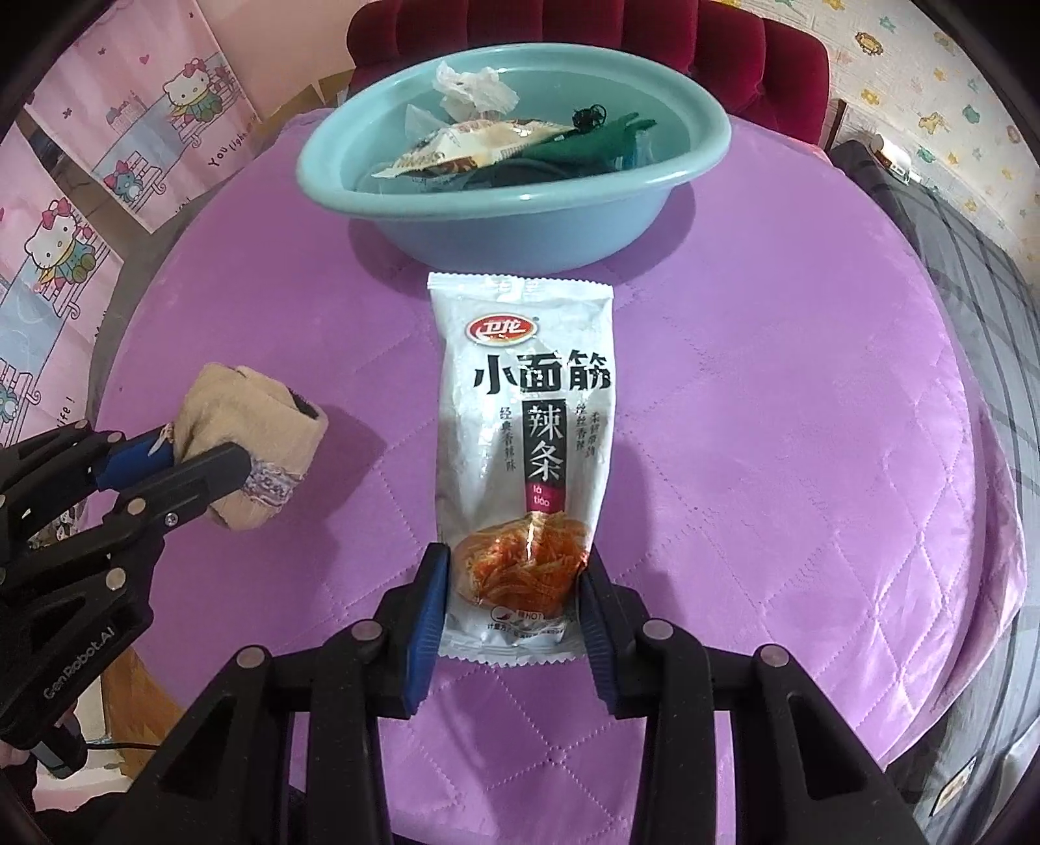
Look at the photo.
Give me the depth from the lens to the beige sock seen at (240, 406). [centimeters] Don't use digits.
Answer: eleven centimetres
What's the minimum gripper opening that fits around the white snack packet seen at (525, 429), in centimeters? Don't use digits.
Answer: five centimetres
